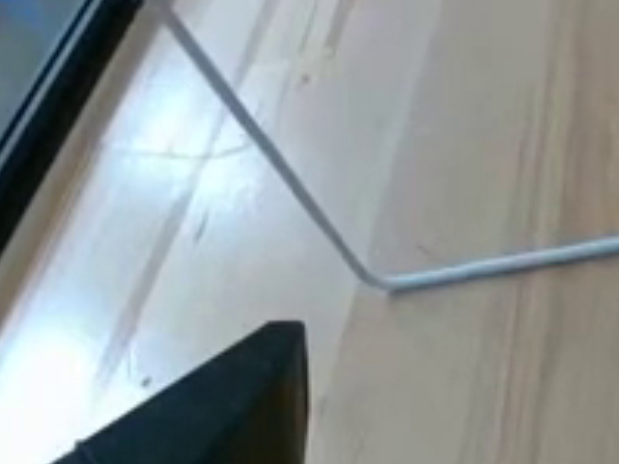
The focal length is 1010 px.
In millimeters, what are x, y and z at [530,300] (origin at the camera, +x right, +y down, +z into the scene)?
(62, 19, 278)

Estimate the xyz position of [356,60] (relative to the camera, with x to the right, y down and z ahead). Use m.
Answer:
(0.019, -0.068, 0.398)

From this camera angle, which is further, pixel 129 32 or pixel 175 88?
pixel 129 32

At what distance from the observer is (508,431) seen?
0.836 ft

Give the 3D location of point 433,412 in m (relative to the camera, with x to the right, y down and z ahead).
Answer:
(0.034, 0.049, 0.273)

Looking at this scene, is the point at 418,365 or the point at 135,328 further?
the point at 135,328

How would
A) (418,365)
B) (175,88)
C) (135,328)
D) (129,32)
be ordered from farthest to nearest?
(129,32)
(175,88)
(135,328)
(418,365)

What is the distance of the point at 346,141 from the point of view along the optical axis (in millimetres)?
368

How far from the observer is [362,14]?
41.7 centimetres

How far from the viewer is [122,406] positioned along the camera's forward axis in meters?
0.342

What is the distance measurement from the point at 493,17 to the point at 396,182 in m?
0.080

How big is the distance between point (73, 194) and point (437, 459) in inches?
9.40

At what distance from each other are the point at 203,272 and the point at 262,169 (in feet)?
0.157

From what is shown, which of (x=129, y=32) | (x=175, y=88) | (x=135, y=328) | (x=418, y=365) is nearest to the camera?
(x=418, y=365)

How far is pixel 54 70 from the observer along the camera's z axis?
1.620 feet

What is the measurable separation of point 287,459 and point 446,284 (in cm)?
20.7

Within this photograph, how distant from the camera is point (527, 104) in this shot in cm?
32.9

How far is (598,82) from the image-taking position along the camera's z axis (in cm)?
31.6

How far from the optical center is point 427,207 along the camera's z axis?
324mm

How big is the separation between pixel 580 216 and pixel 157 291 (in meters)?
0.159

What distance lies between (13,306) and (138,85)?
0.401 ft

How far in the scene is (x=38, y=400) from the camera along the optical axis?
0.368m
